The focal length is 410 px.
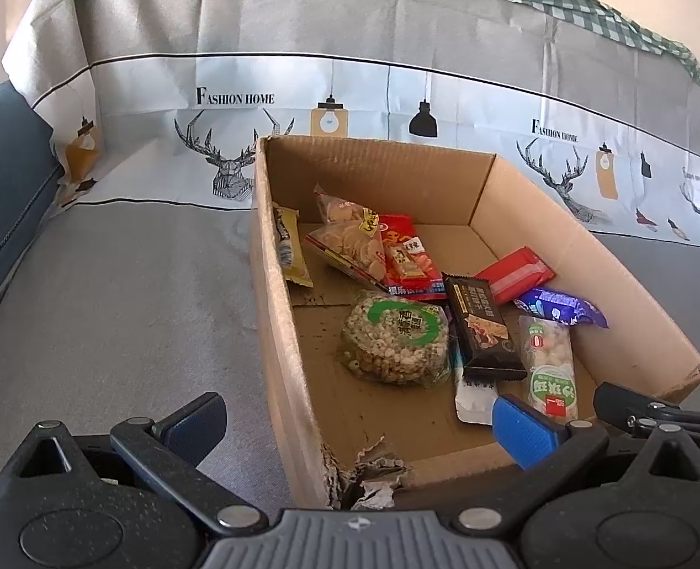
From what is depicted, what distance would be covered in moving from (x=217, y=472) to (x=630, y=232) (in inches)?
32.69

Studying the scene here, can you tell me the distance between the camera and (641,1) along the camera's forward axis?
716mm

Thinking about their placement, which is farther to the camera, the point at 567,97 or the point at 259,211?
the point at 567,97

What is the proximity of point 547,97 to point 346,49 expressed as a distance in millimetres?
419

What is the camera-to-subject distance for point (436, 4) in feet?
1.940

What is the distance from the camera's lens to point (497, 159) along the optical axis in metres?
0.454

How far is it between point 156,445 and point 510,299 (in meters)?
0.361

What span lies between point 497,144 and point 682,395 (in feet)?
2.013

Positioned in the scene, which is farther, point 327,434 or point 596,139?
point 596,139

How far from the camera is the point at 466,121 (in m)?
0.690

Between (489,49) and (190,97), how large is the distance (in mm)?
534

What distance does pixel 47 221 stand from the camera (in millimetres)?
436

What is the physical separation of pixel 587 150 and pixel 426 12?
0.454 m

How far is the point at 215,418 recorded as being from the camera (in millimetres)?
126

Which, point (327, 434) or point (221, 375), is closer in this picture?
point (327, 434)

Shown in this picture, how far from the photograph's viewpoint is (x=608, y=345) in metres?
0.314

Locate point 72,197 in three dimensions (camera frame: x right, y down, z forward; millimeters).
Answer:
(-394, -126, 476)

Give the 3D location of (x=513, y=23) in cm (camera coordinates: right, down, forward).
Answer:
(30.9, -50.9, 63.1)

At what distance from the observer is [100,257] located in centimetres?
38.9

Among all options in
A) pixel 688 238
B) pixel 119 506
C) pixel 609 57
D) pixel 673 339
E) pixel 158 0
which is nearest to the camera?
pixel 119 506

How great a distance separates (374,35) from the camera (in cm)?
59.5

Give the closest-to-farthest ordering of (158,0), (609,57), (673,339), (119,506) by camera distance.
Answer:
1. (119,506)
2. (673,339)
3. (158,0)
4. (609,57)

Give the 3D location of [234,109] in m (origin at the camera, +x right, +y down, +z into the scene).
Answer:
(-0.185, -0.279, 0.595)
